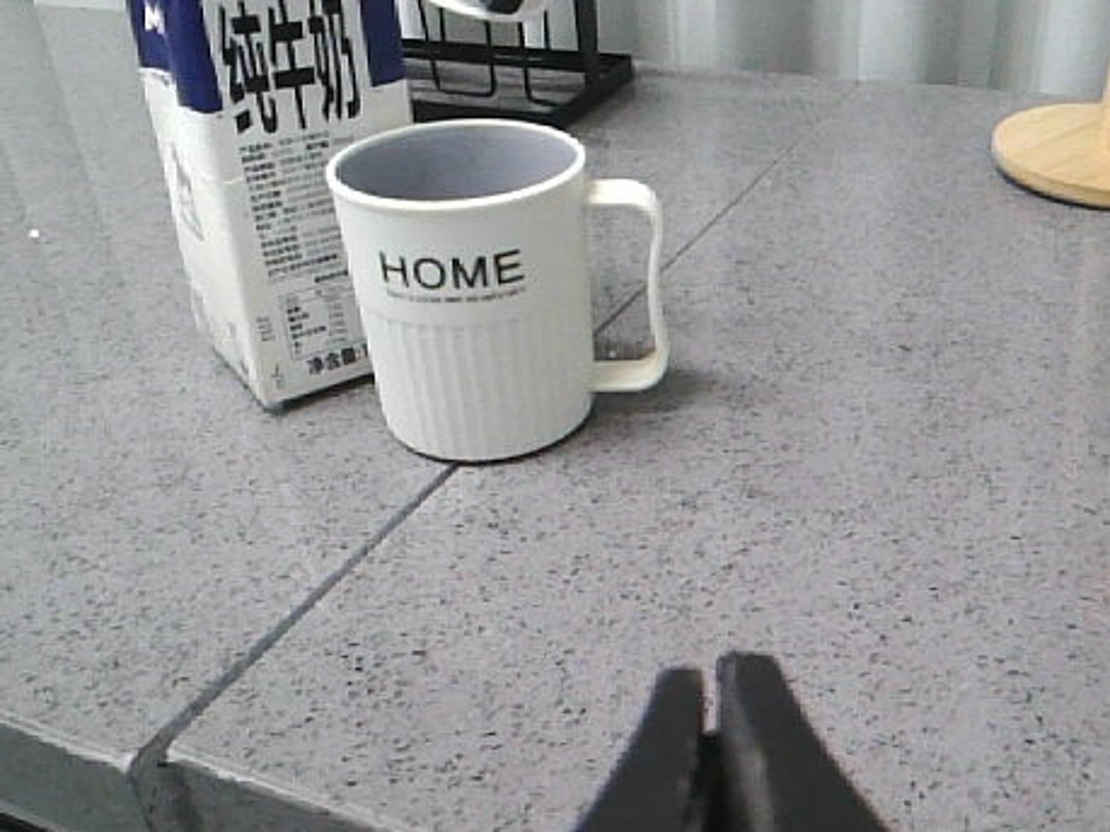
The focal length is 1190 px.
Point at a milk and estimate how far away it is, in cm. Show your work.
Location: (267, 141)
Opposite edges: (160, 149), (410, 104)
Apparent span = sqrt((410 - 160)**2 + (149 - 104)**2) = 254 px
Real span ~ 8.6 cm
Distance = focal length * real span / apparent span = 1190 * 8.6 / 254 = 40.3 cm
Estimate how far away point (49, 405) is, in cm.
44.9
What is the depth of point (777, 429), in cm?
42.6
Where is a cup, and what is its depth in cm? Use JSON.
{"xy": [472, 289], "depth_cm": 37.2}
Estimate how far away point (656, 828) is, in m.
0.083
